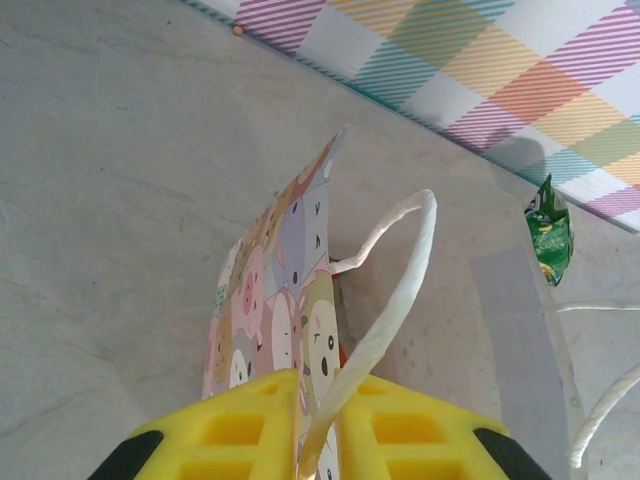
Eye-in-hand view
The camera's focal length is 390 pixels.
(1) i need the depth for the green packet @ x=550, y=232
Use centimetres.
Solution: 57 cm.
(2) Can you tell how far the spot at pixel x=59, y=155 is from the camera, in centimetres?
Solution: 36 cm.
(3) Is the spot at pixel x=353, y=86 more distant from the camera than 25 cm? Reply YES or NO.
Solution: YES.
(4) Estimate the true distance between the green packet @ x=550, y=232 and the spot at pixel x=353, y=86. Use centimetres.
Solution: 36 cm.
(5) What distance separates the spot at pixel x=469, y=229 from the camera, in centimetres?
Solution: 25 cm.
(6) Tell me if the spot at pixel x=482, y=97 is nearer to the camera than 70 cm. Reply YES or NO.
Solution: YES.
